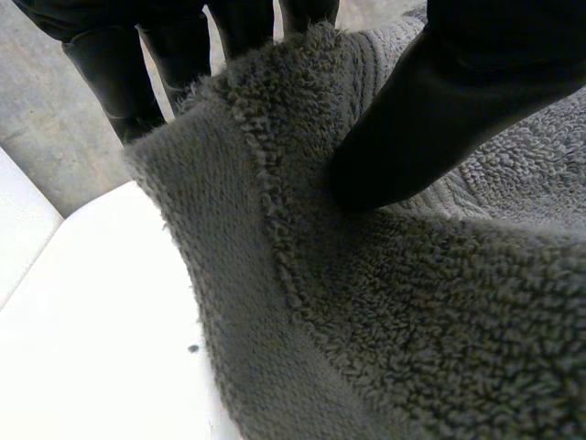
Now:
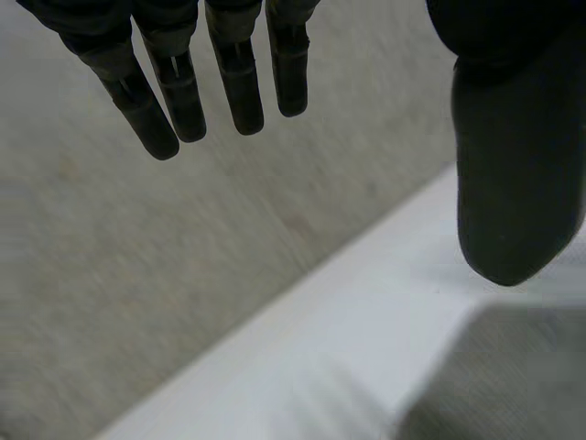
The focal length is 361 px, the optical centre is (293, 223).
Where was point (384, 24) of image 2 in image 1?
out of view
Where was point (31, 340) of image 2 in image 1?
[40, 66]
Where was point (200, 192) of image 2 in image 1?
out of view
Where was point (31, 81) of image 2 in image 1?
out of view
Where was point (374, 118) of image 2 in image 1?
out of view
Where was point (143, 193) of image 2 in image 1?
out of view
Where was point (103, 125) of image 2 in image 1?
out of view
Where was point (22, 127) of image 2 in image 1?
out of view
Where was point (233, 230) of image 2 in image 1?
out of view
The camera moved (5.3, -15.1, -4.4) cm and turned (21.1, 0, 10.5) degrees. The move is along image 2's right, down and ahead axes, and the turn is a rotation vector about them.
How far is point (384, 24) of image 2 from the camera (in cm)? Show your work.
In image 1: out of view, so can't triangulate
Estimated depth ≈ 76.2 cm
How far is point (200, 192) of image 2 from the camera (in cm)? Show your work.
In image 1: out of view, so can't triangulate
Estimated depth ≈ 65.7 cm
